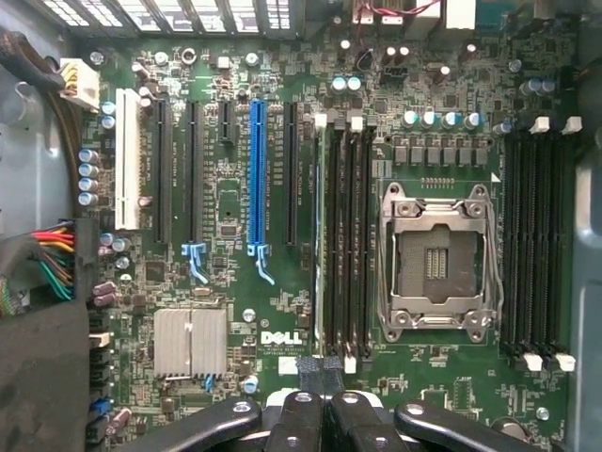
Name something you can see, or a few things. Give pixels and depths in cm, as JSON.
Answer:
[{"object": "motherboard", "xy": [236, 188], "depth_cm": 24.2}, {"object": "ram", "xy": [319, 236], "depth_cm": 23.3}, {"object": "open CPU socket", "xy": [437, 259], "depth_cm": 24.2}]

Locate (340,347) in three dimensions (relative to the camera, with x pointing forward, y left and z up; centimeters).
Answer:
(23.8, -2.6, -7.5)

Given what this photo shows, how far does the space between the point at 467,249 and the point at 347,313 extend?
88 millimetres

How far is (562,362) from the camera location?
229mm

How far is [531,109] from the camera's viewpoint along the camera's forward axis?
24.2 cm

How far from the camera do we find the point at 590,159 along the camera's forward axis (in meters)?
0.234

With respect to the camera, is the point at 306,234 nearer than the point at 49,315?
No

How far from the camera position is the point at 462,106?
9.50 inches

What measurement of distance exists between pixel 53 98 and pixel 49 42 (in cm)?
3.3

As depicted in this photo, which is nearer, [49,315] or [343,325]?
[49,315]

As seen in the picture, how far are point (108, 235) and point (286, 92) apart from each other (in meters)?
0.146

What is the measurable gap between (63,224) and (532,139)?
29.6 centimetres

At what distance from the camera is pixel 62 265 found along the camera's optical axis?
218 millimetres

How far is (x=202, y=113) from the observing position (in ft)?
0.778

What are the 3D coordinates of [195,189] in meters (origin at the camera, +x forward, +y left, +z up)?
(0.234, 0.067, 0.026)

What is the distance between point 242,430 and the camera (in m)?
0.084

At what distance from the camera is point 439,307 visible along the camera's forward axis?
239 mm
